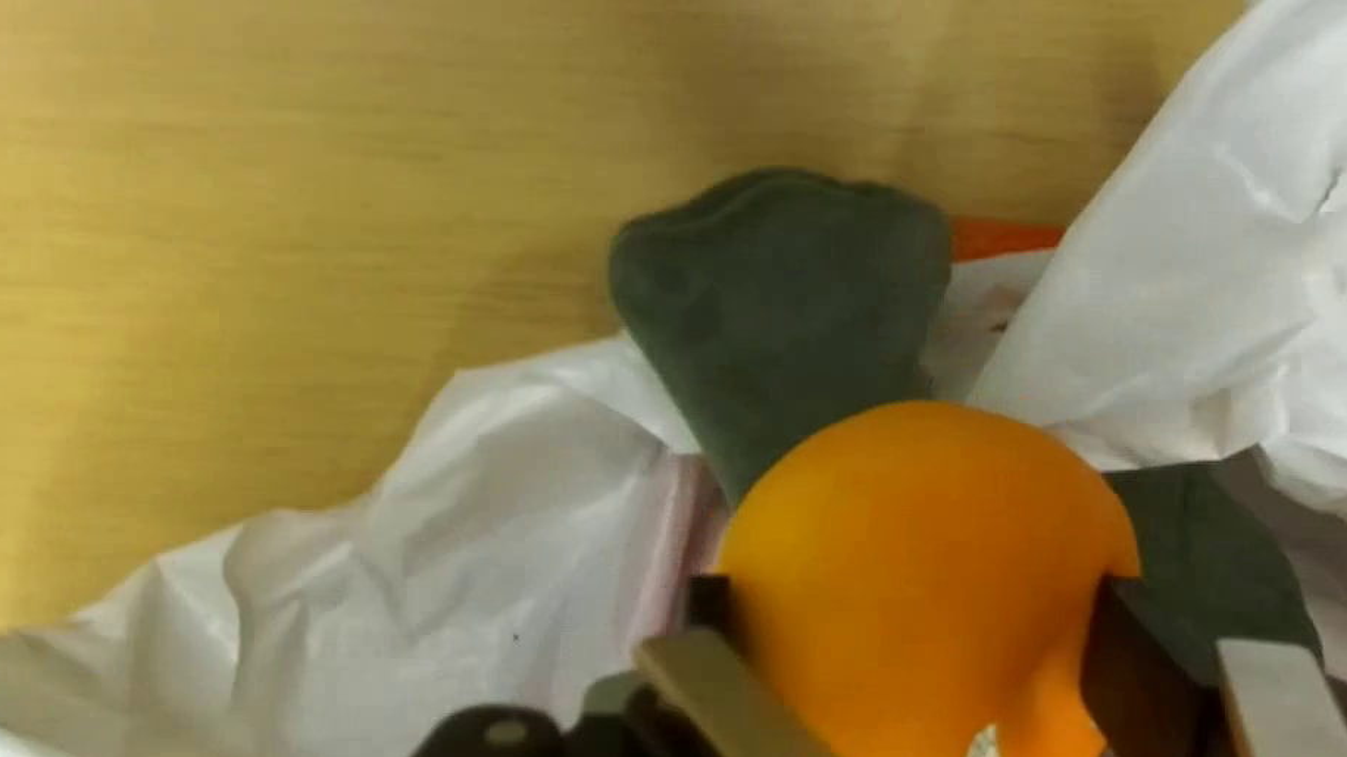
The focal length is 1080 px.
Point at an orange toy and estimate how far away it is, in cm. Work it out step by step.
Pixel: (931, 531)
Edge pixels: (800, 445), (1101, 750)
Size in pixels = sqrt((1101 - 800)^2 + (750 - 445)^2) = 429 px
Real size: about 6.3 cm
Distance = focal length * real size / size in pixels = 1080 * 6.3 / 429 = 15.9 cm
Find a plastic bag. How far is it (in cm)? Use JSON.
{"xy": [1291, 293], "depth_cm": 19.8}
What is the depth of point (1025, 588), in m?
0.150
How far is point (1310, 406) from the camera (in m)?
0.227
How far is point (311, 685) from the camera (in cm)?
29.1
